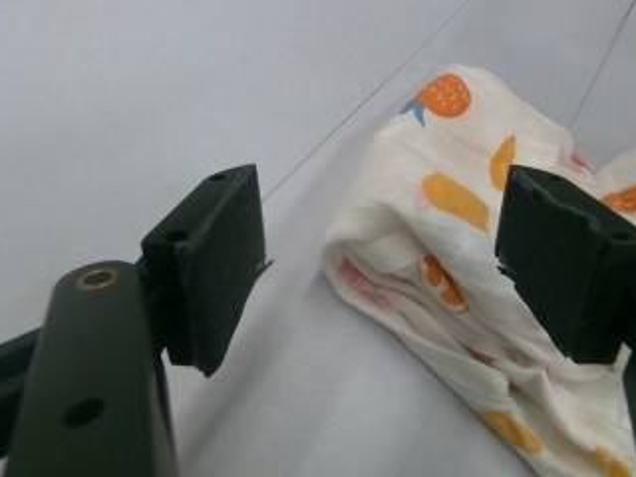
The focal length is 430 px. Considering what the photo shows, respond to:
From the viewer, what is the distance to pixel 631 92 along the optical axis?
256mm

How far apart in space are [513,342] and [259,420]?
80mm

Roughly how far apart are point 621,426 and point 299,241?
130mm

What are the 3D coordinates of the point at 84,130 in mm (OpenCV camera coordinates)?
(-84, -39, 160)

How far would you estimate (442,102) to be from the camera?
179mm

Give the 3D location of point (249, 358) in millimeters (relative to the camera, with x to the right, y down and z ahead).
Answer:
(-21, 37, 135)

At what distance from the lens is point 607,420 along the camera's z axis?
0.461ft

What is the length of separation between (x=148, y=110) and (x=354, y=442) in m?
0.141

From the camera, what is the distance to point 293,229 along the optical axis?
0.161 meters

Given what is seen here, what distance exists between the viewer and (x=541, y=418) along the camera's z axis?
136mm

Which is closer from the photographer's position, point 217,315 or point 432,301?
point 217,315

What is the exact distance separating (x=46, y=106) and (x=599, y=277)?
0.181 m

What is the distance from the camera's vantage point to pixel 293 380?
0.444ft

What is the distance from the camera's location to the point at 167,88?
17.8 cm

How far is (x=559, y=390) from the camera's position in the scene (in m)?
0.138

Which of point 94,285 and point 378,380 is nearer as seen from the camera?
point 94,285

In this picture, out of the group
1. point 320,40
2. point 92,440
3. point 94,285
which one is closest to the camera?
point 92,440

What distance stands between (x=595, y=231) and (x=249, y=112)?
14.3 cm

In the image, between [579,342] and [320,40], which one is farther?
[320,40]

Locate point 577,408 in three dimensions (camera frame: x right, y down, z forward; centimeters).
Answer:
(8.8, 5.8, 13.9)

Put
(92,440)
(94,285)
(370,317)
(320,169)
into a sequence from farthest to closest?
(320,169)
(370,317)
(94,285)
(92,440)

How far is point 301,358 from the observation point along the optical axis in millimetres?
139

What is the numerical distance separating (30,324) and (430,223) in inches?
4.67
